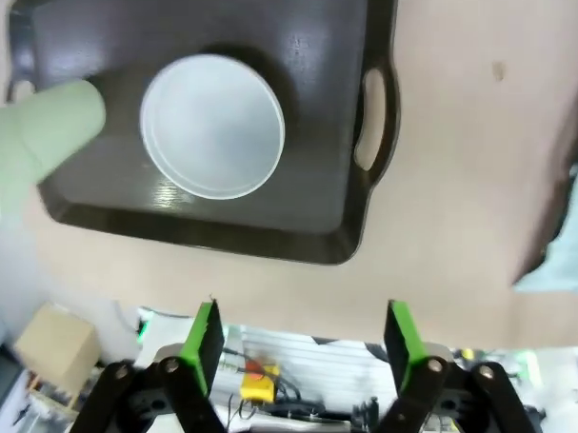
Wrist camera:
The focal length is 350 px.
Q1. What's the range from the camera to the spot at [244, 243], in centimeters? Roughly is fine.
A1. I'd say 35 cm.

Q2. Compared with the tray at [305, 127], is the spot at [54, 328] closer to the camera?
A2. No

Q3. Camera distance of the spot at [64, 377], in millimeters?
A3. 1903 mm or so.

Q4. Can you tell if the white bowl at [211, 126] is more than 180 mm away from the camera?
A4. Yes

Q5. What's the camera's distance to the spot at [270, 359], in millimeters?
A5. Looks like 740 mm.

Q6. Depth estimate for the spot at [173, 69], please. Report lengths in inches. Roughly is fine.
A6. It's about 9 in away.

